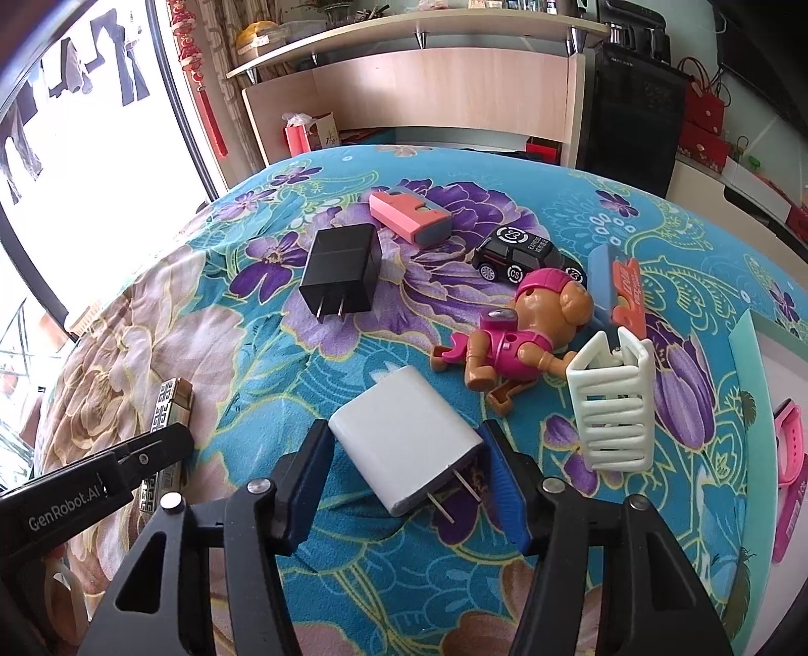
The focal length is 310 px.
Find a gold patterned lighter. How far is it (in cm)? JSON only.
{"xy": [175, 399], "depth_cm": 13.6}
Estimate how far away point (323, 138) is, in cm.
105.2
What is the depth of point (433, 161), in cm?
30.1
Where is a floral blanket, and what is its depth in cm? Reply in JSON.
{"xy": [217, 315], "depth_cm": 19.0}
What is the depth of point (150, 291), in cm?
21.0
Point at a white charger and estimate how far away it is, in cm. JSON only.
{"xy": [399, 431], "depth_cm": 10.3}
